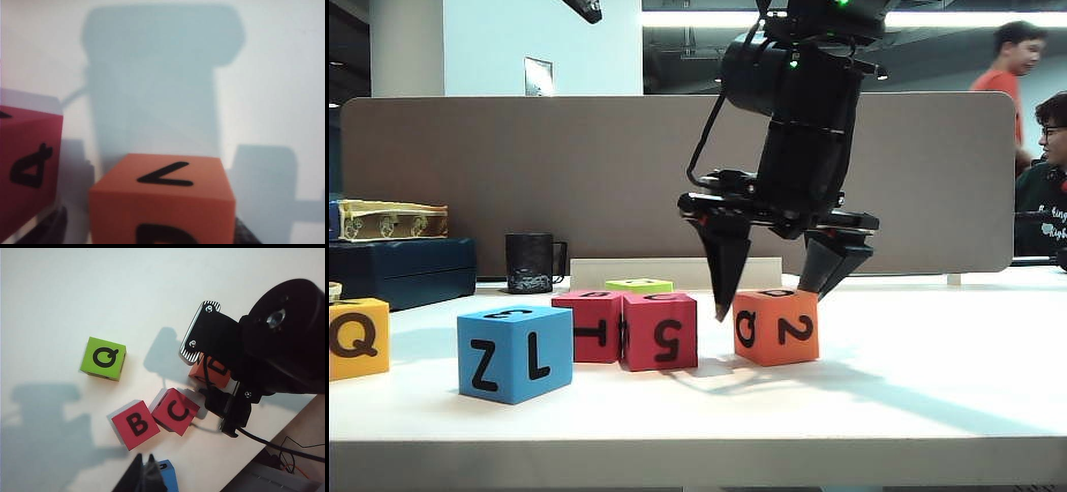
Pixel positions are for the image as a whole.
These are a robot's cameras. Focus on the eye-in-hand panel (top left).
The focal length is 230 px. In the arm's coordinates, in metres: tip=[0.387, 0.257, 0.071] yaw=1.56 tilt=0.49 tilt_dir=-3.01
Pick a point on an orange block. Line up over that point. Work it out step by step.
Orange block: pixel (162, 199)
Where the gripper would land: (143, 211)
Gap right in the picture: about 0.010 m
Gap up in the picture: about 0.015 m
Picture right, in the arm's axes = (cos(yaw), sin(yaw)) = (cos(1.56), sin(1.56)) = (0.011, 1.000)
Picture up, in the arm's axes = (-sin(yaw), cos(yaw)) = (-1.000, 0.011)
Move = gap right * picture right + gap up * picture up = 0.010 * (0.011, 1.000) + 0.015 * (-1.000, 0.011) = (-0.015, 0.010) m
Goal = tip + move = (0.387, 0.257) + (-0.015, 0.010) = (0.372, 0.267) m
Length of the move = sqrt((-0.015)^2 + 0.010^2) = 0.018 m
Lined up before moving (within 0.02 m)? 0.018 < 0.02, so yes
